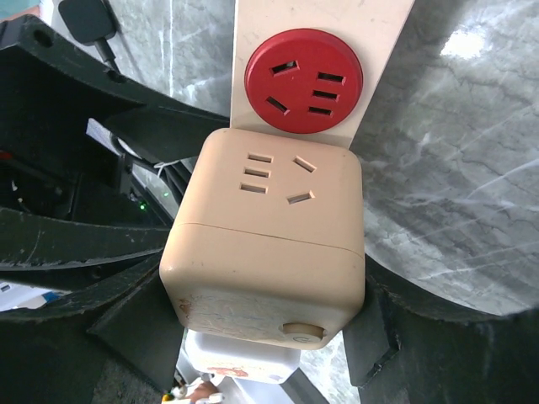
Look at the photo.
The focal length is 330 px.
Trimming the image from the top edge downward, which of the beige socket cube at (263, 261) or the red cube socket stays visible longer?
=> The beige socket cube.
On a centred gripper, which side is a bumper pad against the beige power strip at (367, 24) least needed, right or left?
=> Left.
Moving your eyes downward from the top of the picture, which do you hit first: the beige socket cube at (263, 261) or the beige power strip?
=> The beige power strip.
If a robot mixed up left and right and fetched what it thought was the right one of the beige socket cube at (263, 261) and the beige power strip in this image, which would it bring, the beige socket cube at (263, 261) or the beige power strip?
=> The beige socket cube.
